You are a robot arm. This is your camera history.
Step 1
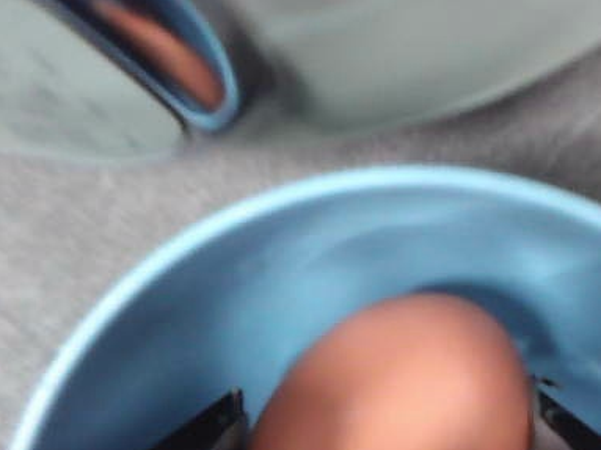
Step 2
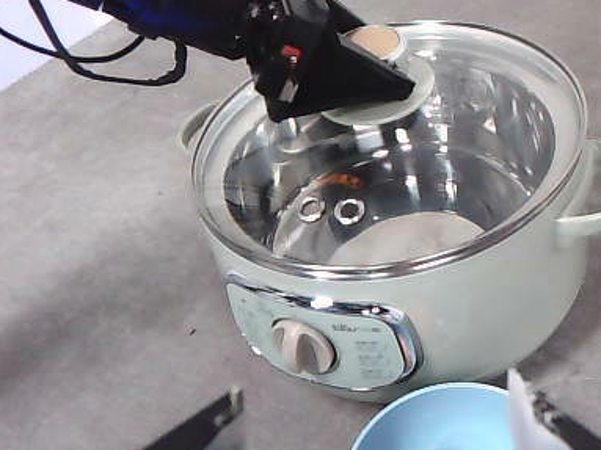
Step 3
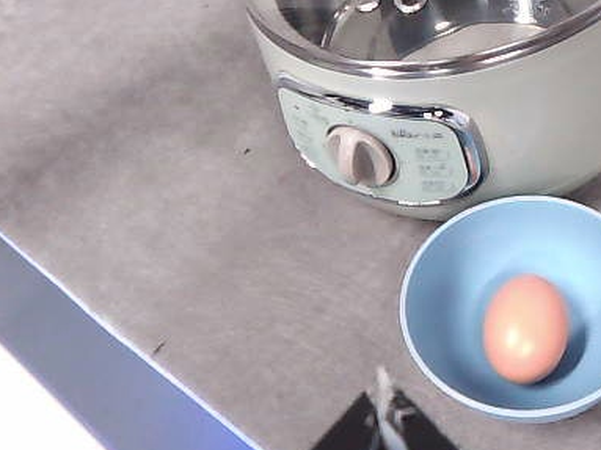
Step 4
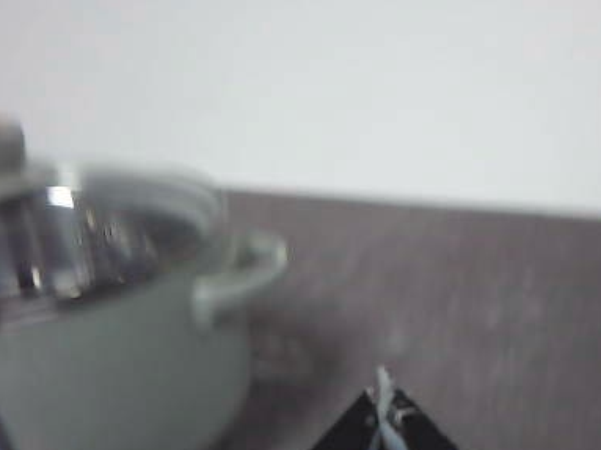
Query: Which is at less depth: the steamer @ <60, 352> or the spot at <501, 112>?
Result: the steamer @ <60, 352>
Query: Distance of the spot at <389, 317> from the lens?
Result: 561 millimetres
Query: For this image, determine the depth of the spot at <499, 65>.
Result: 734 millimetres
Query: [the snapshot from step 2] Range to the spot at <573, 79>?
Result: 403 millimetres
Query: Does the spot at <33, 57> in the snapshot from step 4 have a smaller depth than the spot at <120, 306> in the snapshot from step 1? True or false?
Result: false
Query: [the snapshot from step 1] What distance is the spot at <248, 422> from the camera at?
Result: 124 millimetres
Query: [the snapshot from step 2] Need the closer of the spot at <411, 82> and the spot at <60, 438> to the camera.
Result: the spot at <411, 82>
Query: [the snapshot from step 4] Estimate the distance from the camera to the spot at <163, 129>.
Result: 939 millimetres
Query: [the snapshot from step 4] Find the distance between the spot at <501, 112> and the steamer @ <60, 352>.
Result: 573 millimetres
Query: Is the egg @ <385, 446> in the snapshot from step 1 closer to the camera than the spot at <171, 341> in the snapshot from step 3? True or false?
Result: true
